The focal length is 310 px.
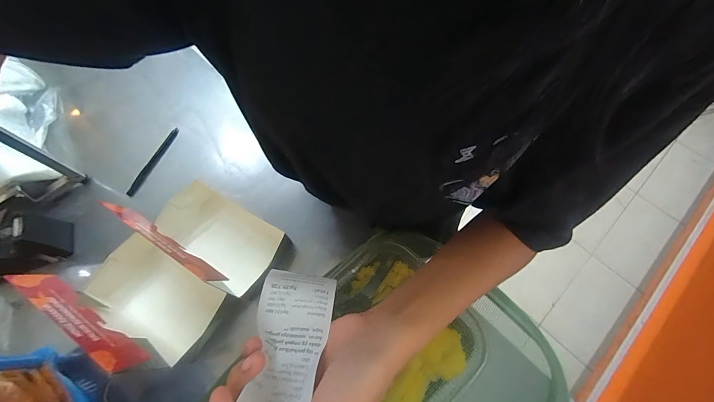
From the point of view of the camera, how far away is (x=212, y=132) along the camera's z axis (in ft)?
1.962

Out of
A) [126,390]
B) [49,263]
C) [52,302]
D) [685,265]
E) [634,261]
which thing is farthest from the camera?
[634,261]

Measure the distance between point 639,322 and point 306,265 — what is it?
1159 millimetres

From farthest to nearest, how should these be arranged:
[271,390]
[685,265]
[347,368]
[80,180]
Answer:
[685,265]
[80,180]
[271,390]
[347,368]

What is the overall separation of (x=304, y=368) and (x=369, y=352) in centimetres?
5.2

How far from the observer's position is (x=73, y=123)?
1.971 ft

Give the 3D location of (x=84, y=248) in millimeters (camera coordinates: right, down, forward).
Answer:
(-459, 80, 523)

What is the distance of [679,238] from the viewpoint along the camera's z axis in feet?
3.835

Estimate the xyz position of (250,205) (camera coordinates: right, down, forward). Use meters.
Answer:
(-0.183, 0.007, 0.533)

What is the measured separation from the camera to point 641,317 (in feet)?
3.334

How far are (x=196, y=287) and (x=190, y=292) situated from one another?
0.036ft

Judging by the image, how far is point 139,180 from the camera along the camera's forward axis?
55.5 cm

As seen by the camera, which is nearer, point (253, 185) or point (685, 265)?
point (253, 185)

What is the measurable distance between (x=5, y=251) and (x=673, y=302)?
68.32 inches

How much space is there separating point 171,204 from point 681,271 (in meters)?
1.527

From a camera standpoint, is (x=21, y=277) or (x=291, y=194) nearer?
(x=21, y=277)

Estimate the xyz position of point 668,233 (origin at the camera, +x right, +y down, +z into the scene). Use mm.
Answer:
(1261, 132, 1255)

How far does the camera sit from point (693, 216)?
1.189m

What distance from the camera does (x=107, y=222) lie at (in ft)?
1.794

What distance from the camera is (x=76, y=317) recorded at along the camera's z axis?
0.338 m

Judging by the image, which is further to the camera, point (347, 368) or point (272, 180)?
point (272, 180)

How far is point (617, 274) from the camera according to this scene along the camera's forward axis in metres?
1.287

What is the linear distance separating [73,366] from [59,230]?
0.217m
